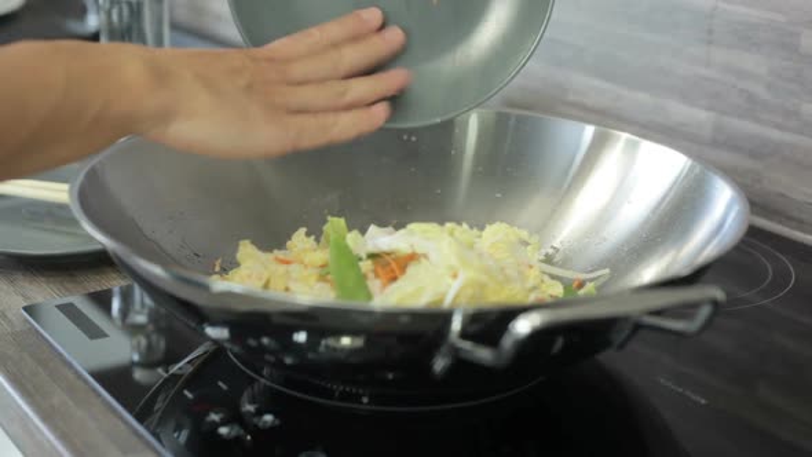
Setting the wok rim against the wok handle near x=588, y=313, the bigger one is the wok rim.
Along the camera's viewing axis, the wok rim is 75.8 centimetres out.
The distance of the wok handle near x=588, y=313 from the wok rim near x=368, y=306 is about 10.3 centimetres.
